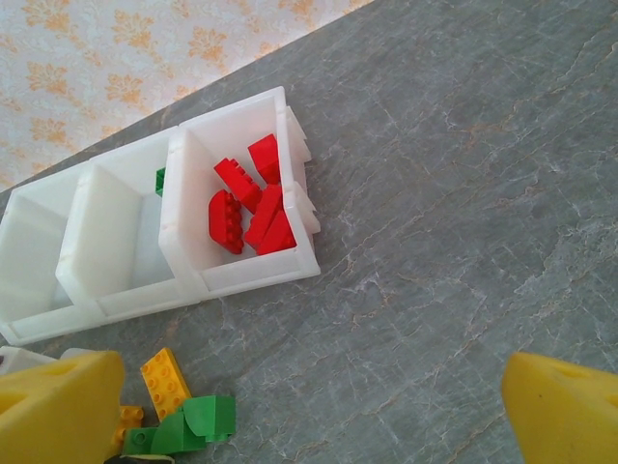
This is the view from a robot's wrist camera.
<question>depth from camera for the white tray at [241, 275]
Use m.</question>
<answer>0.334</answer>
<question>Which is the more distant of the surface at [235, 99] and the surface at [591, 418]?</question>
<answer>surface at [235, 99]</answer>
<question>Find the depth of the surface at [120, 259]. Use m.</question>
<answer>0.421</answer>
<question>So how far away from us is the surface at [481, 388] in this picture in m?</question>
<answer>0.270</answer>
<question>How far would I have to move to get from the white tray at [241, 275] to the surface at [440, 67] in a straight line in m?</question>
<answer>0.309</answer>
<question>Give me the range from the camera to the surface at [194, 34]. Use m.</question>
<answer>0.512</answer>
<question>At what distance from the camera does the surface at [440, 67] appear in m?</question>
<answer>0.412</answer>
